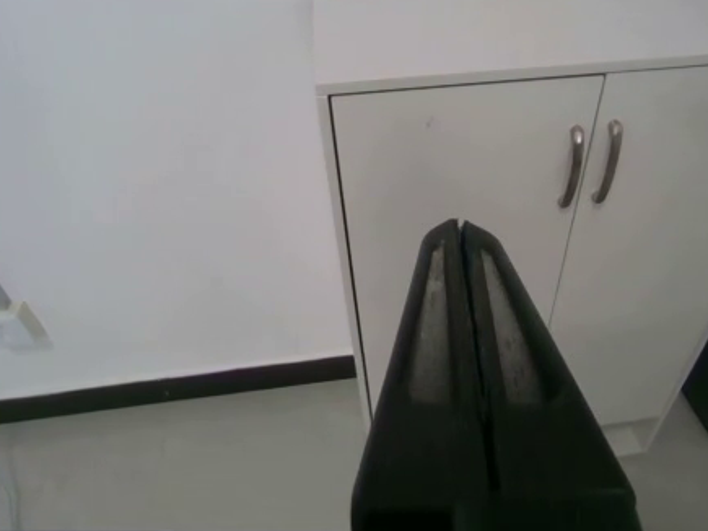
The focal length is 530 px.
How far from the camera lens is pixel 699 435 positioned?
0.99 metres

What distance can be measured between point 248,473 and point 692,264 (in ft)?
2.80

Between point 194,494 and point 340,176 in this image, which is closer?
point 340,176

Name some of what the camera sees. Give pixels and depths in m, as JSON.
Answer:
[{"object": "cabinet", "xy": [581, 207], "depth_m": 0.554}]

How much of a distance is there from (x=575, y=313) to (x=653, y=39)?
343 millimetres

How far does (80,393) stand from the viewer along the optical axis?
1132 millimetres

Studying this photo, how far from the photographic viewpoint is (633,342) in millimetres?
733

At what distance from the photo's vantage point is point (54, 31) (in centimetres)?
68.9

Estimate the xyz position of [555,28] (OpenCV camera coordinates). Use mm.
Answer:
(203, -239, 515)

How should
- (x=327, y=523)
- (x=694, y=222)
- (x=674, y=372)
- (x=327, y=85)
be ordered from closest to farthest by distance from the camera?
(x=327, y=85), (x=694, y=222), (x=674, y=372), (x=327, y=523)

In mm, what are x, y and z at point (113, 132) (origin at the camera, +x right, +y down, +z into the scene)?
(-330, -183, 777)

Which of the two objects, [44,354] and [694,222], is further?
[44,354]

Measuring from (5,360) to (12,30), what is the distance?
0.64 meters

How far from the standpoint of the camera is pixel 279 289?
3.270 ft

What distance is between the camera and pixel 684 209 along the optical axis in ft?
1.87

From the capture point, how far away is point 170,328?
3.407 feet

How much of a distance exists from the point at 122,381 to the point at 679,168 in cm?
105.7

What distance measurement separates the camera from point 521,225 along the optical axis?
563 mm
